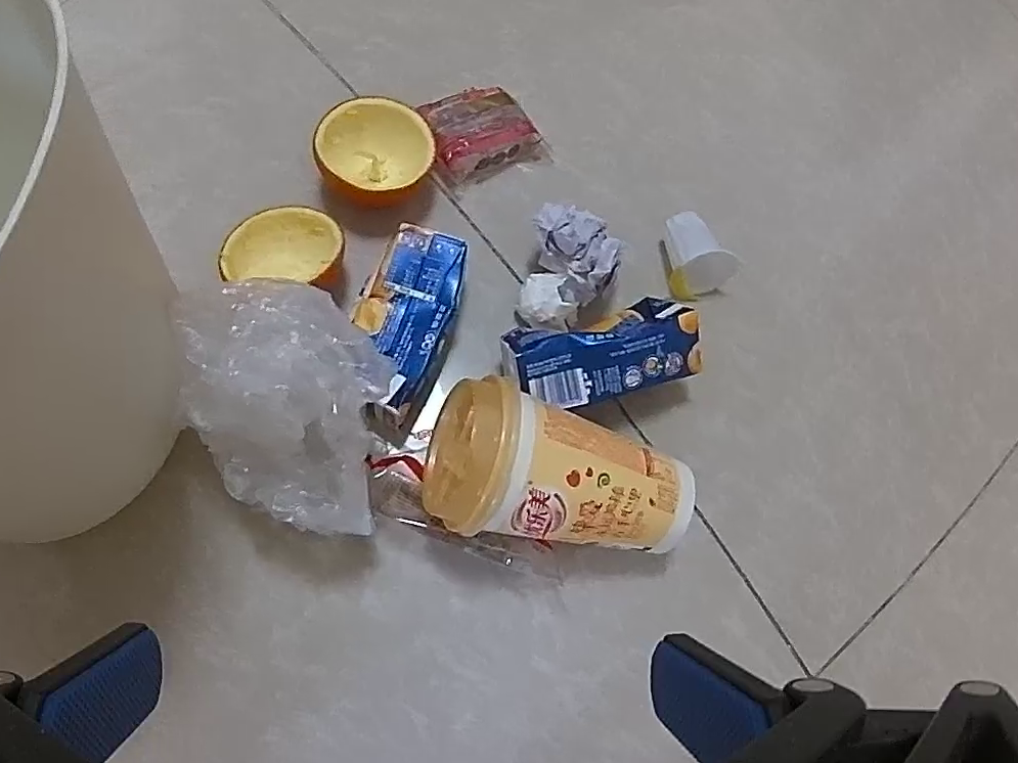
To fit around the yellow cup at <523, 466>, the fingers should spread 6.3 cm.
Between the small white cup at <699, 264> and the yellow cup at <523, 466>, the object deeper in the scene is the small white cup.
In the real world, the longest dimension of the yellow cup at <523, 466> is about 14.1 cm.
